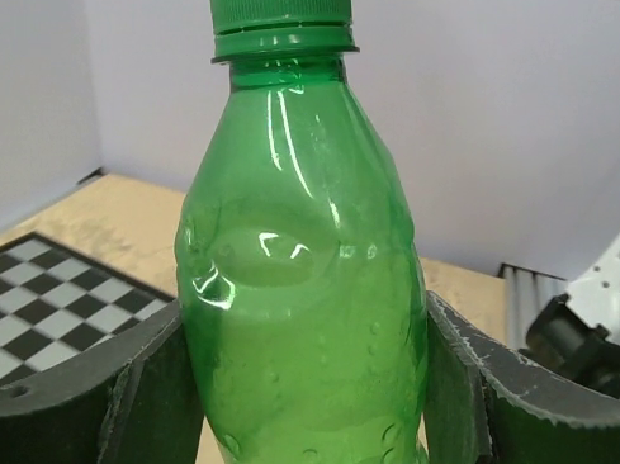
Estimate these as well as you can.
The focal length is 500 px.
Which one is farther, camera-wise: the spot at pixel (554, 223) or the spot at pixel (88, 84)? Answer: spot at pixel (88, 84)
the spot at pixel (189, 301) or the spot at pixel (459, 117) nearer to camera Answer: spot at pixel (189, 301)
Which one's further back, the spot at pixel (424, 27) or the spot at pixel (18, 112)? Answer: spot at pixel (18, 112)
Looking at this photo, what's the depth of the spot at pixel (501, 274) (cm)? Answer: 76.3
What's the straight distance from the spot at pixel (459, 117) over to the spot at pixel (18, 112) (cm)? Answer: 63.5
